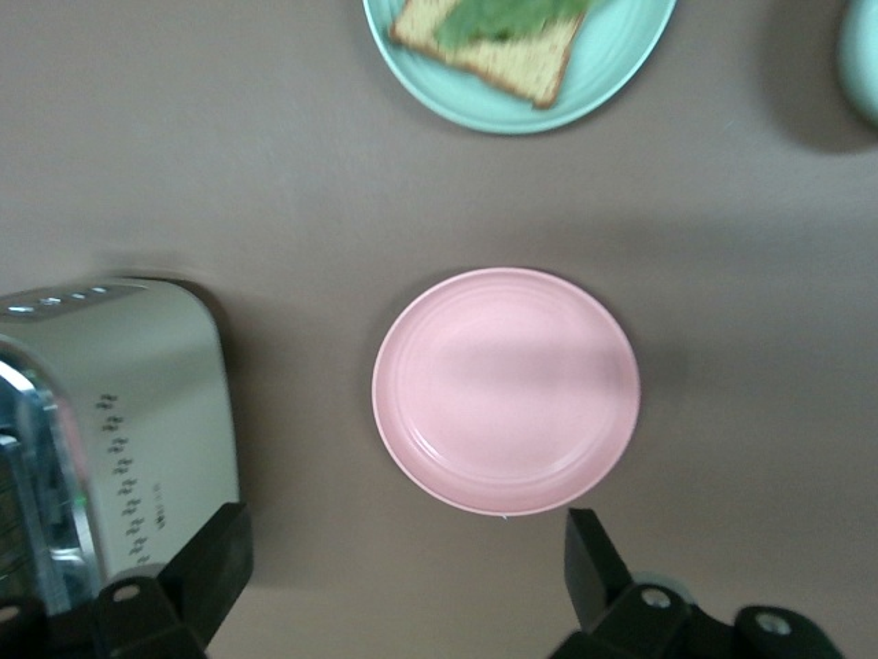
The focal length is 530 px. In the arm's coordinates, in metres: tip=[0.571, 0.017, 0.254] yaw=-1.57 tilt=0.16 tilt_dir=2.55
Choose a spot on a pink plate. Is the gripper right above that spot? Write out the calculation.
Pink plate: pixel (508, 383)
Where the gripper would land: (459, 342)
Gap right in the picture ≈ 0.038 m
Gap up in the picture ≈ -0.033 m
Picture right, in the arm's axes = (cos(yaw), sin(yaw)) = (cos(-1.57), sin(-1.57)) = (0.001, -1.000)
Picture up, in the arm's axes = (-sin(yaw), cos(yaw)) = (1.000, 0.001)
Move = gap right · picture right + gap up · picture up = 0.038 · (0.001, -1.000) + (-0.033) · (1.000, 0.001) = (-0.033, -0.038) m
Target = tip + move = (0.571, 0.017) + (-0.033, -0.038) = (0.538, -0.021) m
Distance to move = √((-0.033)² + (-0.038)²) = 0.050 m
Lined up (within 0.02 m)? 0.050 ≥ 0.02, so no
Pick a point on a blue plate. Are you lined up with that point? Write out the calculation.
Blue plate: pixel (620, 30)
Where the gripper would land: (459, 342)
Gap right in the picture ≈ 0.108 m
Gap up in the picture ≈ 0.212 m
Picture right, in the arm's axes = (cos(yaw), sin(yaw)) = (cos(-1.57), sin(-1.57)) = (0.001, -1.000)
Picture up, in the arm's axes = (-sin(yaw), cos(yaw)) = (1.000, 0.001)
Move = gap right · picture right + gap up · picture up = 0.108 · (0.001, -1.000) + 0.212 · (1.000, 0.001) = (0.212, -0.108) m
Target = tip + move = (0.571, 0.017) + (0.212, -0.108) = (0.783, -0.091) m
Distance to move = √(0.212² + (-0.108)²) = 0.238 m
Lined up (within 0.02 m)? 0.238 ≥ 0.02, so no
